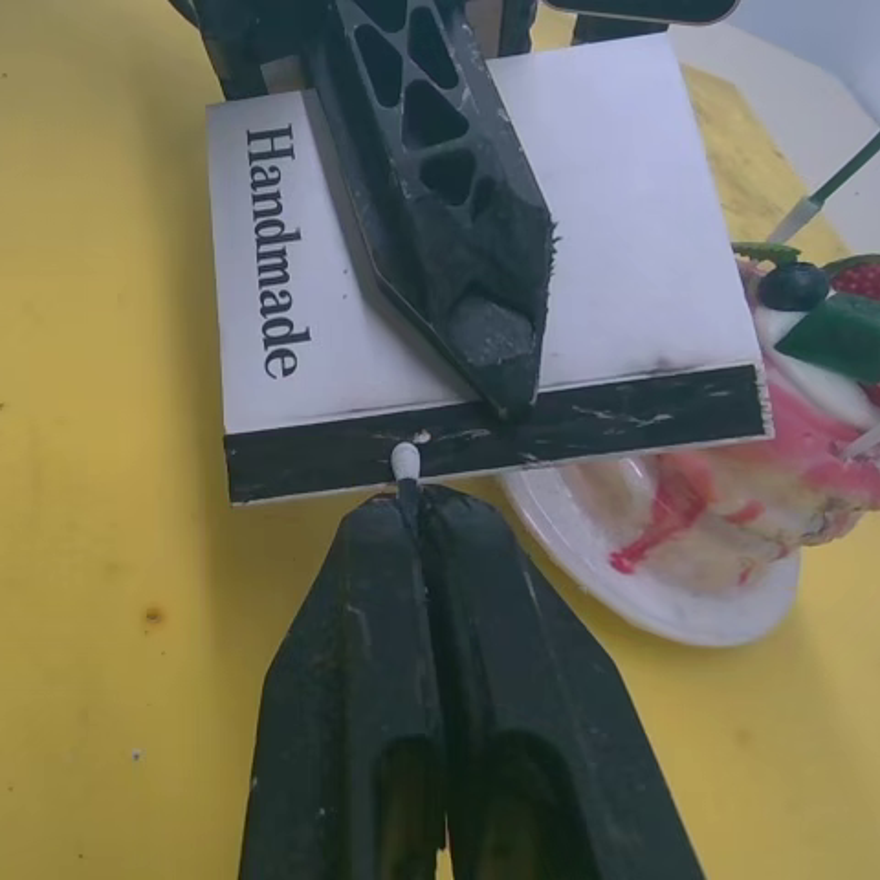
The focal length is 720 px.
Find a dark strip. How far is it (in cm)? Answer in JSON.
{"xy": [692, 407], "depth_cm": 11.2}
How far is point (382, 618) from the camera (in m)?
0.069
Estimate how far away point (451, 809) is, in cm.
6.5
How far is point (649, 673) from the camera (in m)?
0.207
